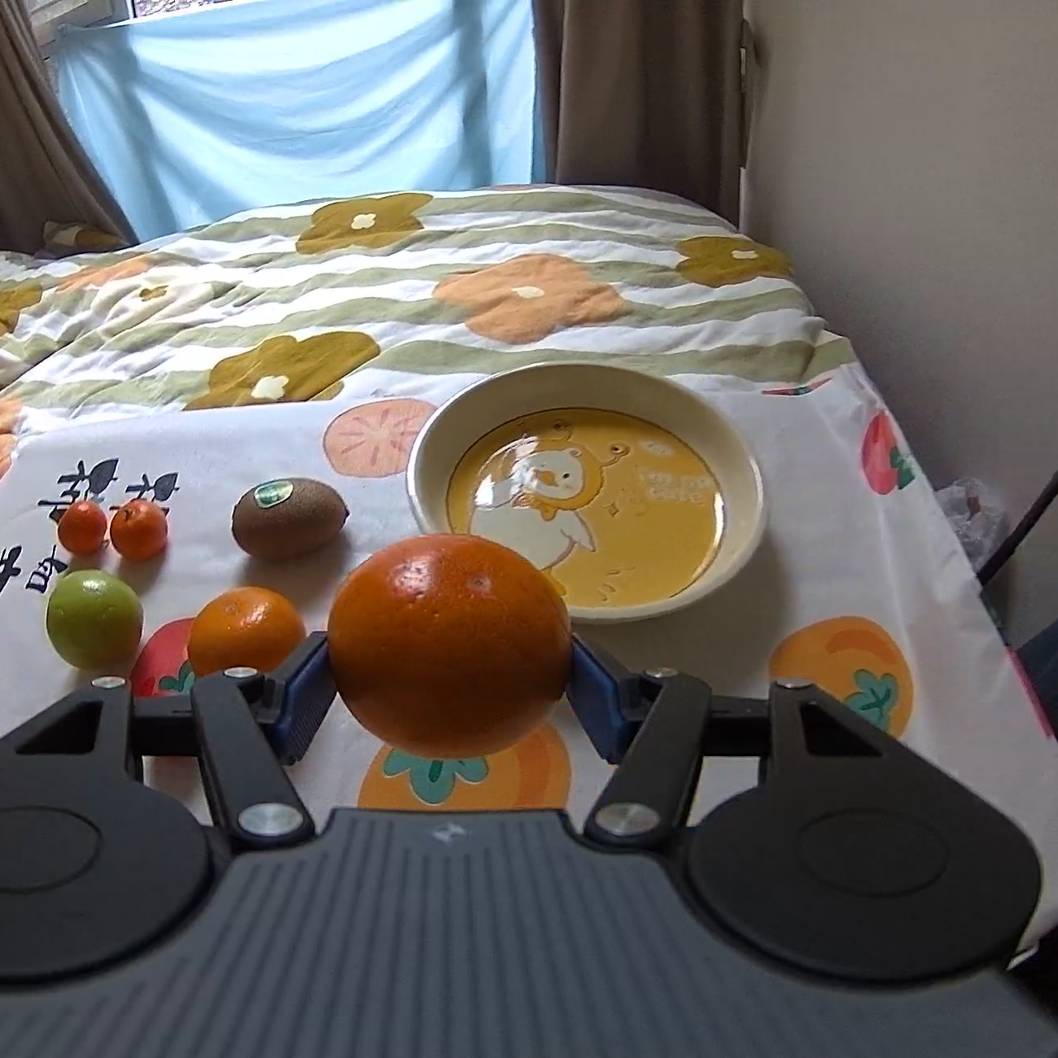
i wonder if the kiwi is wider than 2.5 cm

Yes

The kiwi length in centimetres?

About 6.7 cm, I think.

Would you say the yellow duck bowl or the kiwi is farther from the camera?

The yellow duck bowl is farther.

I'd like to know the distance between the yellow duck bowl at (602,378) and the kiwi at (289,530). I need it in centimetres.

Around 22.4 cm.

